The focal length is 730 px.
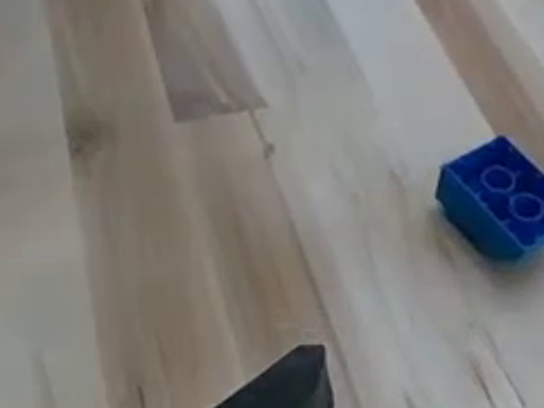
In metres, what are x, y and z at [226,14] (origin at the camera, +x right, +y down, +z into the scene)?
(-0.020, -0.092, 0.376)

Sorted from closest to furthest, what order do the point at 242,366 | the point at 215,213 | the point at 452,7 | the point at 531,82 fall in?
the point at 242,366 < the point at 215,213 < the point at 531,82 < the point at 452,7

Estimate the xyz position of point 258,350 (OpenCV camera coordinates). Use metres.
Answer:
(-0.004, 0.051, 0.256)

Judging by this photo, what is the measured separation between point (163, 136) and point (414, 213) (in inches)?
4.36

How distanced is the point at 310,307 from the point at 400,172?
77 millimetres

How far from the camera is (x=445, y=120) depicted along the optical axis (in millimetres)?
325

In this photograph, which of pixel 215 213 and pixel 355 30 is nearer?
pixel 215 213

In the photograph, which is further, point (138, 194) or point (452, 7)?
point (452, 7)

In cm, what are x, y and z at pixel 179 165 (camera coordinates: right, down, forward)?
(-3.6, -1.5, 31.1)

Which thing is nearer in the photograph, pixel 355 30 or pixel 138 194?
pixel 138 194

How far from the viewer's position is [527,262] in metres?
0.274

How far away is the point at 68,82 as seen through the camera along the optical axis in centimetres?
34.6

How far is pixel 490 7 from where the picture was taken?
0.377 metres

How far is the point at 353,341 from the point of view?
0.256 m

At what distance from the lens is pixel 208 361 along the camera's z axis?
0.253 metres

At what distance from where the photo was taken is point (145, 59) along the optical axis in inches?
13.94

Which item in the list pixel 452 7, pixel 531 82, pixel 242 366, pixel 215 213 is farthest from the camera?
pixel 452 7

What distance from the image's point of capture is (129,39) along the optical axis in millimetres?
364

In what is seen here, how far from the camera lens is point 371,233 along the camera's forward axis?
11.25 inches

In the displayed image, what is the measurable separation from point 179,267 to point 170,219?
2.3 centimetres

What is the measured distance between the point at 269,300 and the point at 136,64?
0.143m

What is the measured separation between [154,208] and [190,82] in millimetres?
74

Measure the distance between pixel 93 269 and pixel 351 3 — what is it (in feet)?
0.632
